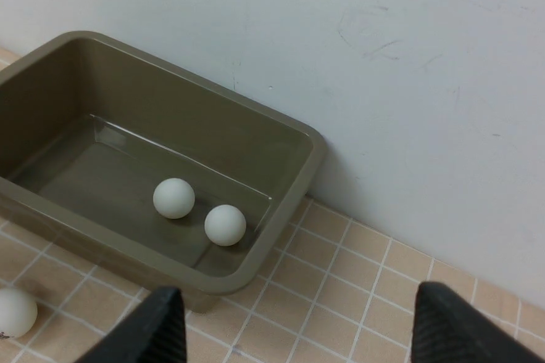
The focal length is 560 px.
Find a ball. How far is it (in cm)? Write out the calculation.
Position in the image: (224, 220)
Endpoints: (210, 240), (240, 210)
Apparent span = √((240 - 210)² + (240 - 210)²) = 42 px
True span ≈ 4.0 cm
Depth = focal length × true span / apparent span = 560 × 4.0 / 42 = 53.3 cm
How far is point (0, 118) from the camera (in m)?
0.536
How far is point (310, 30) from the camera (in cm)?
51.8
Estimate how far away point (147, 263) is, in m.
0.417
